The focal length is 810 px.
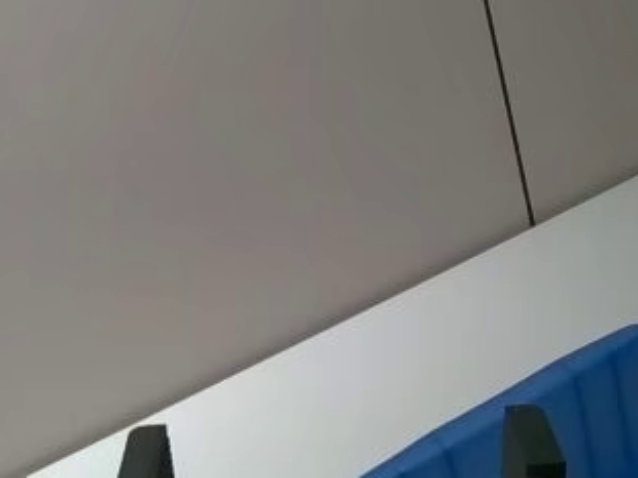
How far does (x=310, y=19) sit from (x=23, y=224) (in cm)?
23.6

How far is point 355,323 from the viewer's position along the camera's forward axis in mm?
603

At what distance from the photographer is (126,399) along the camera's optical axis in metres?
0.564

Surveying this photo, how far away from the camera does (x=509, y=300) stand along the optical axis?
58.5cm

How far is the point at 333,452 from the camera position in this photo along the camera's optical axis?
0.485m

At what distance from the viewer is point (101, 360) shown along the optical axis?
54.9 cm

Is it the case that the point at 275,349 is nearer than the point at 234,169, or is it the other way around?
the point at 234,169

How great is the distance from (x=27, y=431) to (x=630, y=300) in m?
0.409

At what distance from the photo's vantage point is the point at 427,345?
22.02 inches

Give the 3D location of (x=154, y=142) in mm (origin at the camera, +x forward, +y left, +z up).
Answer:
(528, 108, 64)

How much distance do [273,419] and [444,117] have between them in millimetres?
260

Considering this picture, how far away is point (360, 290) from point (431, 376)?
0.390 ft

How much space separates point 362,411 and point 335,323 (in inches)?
4.85

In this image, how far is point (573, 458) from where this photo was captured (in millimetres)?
389

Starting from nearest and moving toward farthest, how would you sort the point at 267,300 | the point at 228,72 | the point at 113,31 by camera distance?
the point at 113,31 → the point at 228,72 → the point at 267,300

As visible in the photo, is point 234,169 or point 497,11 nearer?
point 234,169

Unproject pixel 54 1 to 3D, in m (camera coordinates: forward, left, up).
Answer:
(0.478, 0.162, 0.145)

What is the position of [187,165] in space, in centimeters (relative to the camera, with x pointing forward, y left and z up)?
(54.2, 8.9, 5.0)

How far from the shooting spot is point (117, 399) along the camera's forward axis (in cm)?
56.1

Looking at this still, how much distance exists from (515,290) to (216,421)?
0.232 m

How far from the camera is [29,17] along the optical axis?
1.558 ft

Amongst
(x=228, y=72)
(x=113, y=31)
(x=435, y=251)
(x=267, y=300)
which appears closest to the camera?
(x=113, y=31)

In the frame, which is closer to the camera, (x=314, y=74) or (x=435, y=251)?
(x=314, y=74)
